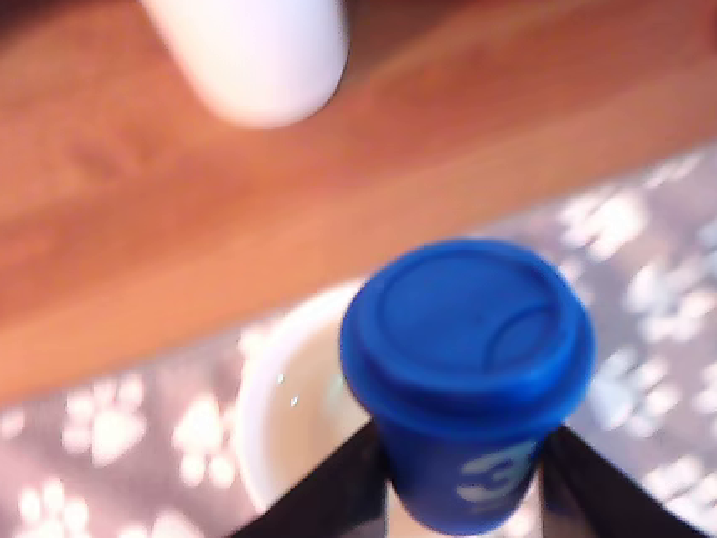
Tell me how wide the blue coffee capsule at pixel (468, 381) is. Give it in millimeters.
30 millimeters.
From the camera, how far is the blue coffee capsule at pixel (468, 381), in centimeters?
8.9 centimeters.
